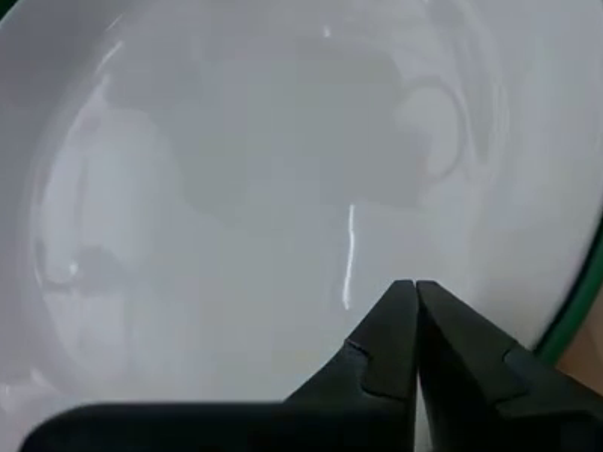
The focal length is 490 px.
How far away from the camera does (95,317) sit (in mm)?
166

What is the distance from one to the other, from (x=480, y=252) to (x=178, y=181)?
4.04 inches

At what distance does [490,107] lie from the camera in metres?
0.131

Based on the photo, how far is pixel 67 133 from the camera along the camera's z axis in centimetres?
20.3

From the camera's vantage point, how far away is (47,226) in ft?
0.620

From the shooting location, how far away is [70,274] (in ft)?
0.578

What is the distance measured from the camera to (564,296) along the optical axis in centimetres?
10.4

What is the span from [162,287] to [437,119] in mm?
99

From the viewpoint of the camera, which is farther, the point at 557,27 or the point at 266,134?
the point at 266,134

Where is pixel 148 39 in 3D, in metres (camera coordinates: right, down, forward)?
(-0.060, -0.074, 0.202)

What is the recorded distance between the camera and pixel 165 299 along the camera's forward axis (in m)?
0.158

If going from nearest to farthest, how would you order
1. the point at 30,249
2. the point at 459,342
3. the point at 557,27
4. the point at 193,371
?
1. the point at 459,342
2. the point at 557,27
3. the point at 193,371
4. the point at 30,249

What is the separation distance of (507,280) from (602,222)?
0.026m

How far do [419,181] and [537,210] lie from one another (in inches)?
1.31

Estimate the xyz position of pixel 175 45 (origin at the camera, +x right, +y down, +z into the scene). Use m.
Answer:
(-0.048, -0.069, 0.195)

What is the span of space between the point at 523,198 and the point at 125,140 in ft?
0.464

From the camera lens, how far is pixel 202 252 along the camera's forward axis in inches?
6.23

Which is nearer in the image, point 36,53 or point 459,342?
point 459,342

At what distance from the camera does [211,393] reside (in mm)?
140

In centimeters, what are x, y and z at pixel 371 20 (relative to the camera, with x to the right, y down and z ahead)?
(2.3, -6.8, 15.8)

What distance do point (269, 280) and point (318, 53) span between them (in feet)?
0.256

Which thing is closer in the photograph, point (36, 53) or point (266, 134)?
point (266, 134)

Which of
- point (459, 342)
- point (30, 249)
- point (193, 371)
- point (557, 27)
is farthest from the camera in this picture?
point (30, 249)
